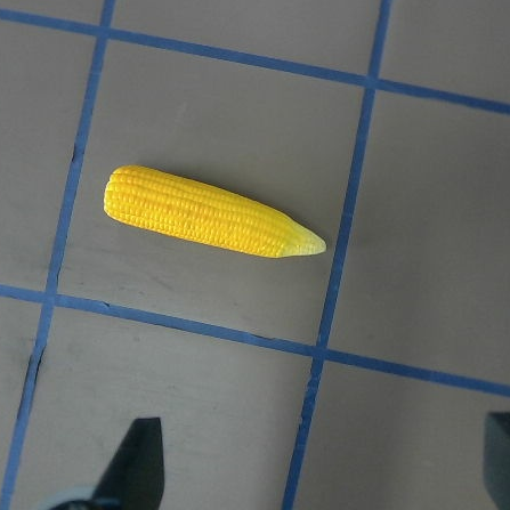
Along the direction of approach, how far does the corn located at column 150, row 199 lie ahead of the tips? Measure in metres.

around 0.258 meters

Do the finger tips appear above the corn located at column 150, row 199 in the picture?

no

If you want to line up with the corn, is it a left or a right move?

left

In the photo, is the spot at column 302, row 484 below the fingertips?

yes

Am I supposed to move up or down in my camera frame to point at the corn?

up

